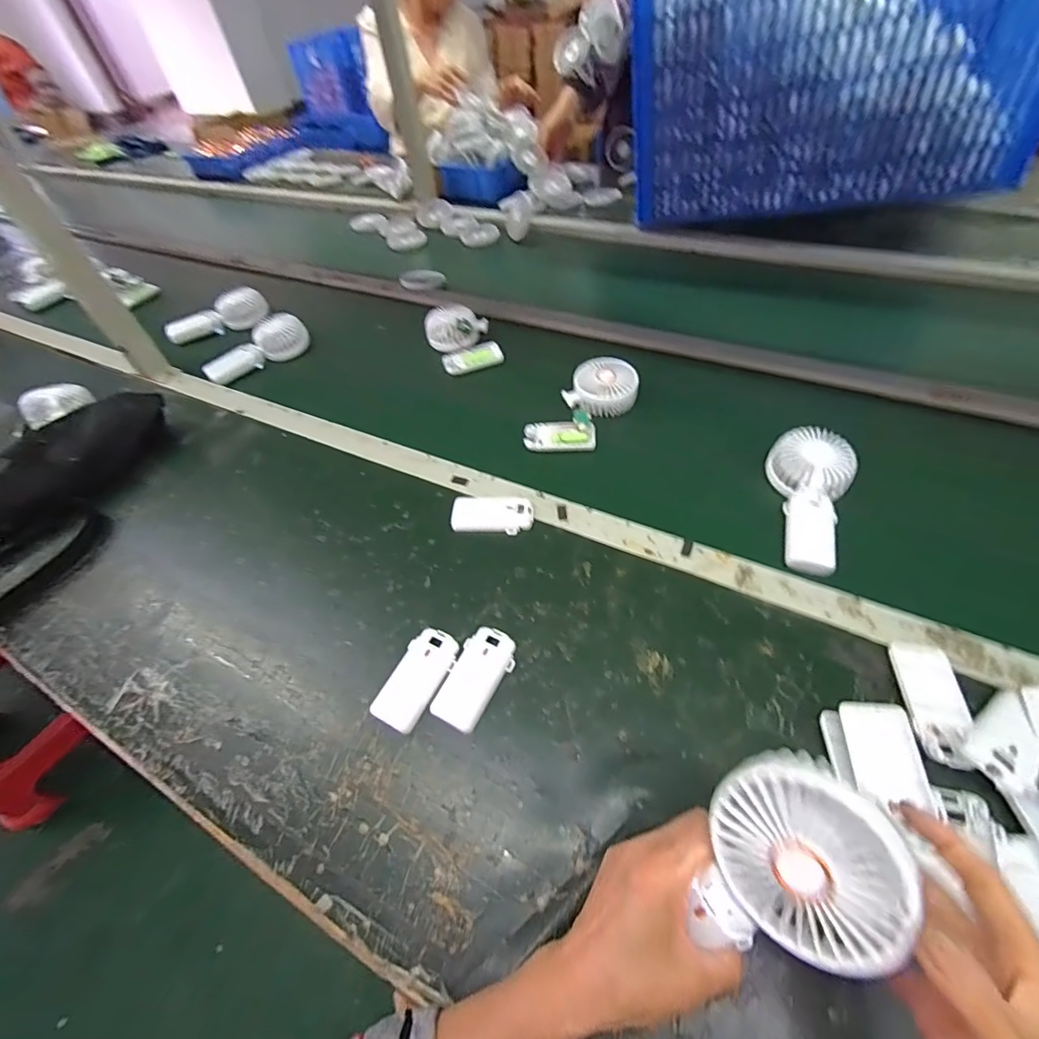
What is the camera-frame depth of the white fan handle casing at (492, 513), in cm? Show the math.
Edge pixels: (450, 517), (534, 517)
Real span across the line of sight ≈ 10.0 cm
Span in the image = 534 − 450 = 84 px
Focal length ≈ 470 px
Depth = focal length × real span ÷ span in the image = 470 × 10.0 ÷ 84 = 56.0 cm
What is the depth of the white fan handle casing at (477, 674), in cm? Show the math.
Edge pixels: (503, 632), (445, 723)
Real span across the line of sight ≈ 10.0 cm
Span in the image = √((503 − 445)² + (723 − 632)²) = 108 px
Depth = focal length × real span ÷ span in the image = 470 × 10.0 ÷ 108 = 43.5 cm
